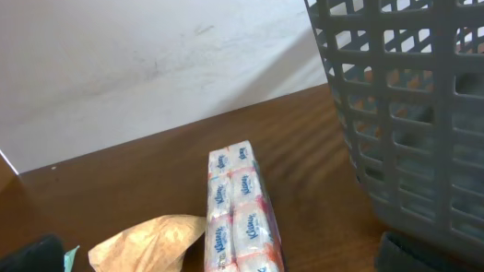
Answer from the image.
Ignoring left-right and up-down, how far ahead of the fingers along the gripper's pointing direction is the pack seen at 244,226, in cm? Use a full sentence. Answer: The approach-axis offset between the TCP and the pack seen at 244,226 is 12.0 centimetres.
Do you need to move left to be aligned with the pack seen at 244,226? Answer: no
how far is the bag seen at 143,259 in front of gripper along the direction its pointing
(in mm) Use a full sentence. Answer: Depth-wise, along the approach, the bag seen at 143,259 lies in front of the fingers by 143 millimetres.
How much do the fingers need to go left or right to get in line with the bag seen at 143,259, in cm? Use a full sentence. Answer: The side-to-side move that centers the gripper on the bag seen at 143,259 is 8.6 centimetres to the left.
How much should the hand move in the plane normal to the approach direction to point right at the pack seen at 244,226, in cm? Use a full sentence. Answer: Aligning the claw with the pack seen at 244,226 in the gripper's frame takes 1.2 centimetres to the right and 9.7 centimetres down.
